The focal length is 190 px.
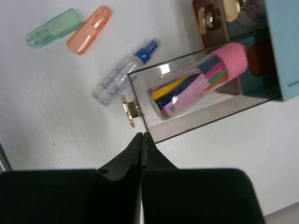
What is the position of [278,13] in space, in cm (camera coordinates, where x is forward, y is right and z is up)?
(18.4, 12.9, 10.1)

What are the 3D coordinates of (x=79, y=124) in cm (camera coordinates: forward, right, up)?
(30.7, -11.9, -1.8)

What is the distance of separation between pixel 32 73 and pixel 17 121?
8.0 cm

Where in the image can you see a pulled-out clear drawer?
(210,119)

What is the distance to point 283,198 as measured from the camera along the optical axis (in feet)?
1.390

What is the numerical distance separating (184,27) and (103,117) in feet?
0.678

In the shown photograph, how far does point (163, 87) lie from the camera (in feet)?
0.694

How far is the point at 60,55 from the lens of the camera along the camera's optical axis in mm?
284

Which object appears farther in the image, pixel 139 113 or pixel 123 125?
pixel 123 125

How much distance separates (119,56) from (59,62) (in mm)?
94

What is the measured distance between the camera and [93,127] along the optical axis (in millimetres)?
312

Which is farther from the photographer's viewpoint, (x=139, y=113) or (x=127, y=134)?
(x=127, y=134)

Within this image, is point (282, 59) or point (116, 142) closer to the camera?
point (282, 59)

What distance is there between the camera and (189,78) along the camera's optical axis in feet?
0.694

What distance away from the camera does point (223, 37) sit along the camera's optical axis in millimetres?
259

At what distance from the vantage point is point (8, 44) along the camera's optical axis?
0.879 ft

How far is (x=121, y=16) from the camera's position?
291 mm

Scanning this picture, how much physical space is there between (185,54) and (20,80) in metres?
0.265
